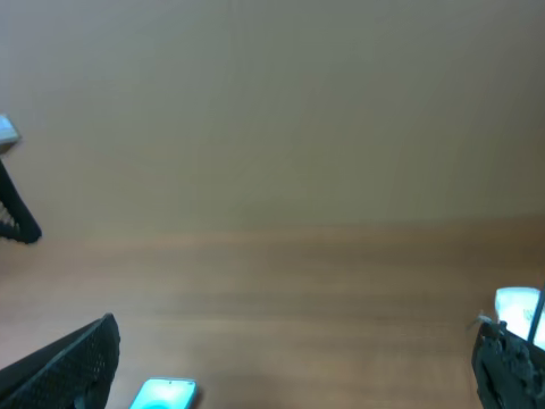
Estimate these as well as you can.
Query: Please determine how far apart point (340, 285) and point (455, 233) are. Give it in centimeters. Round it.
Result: 22 centimeters
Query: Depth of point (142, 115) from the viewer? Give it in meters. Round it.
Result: 0.67 meters
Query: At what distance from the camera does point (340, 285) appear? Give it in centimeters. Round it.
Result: 53 centimeters
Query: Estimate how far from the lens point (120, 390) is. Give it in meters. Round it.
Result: 0.44 meters
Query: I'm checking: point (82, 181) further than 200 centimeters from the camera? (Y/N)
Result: N
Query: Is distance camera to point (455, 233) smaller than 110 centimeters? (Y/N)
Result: Y
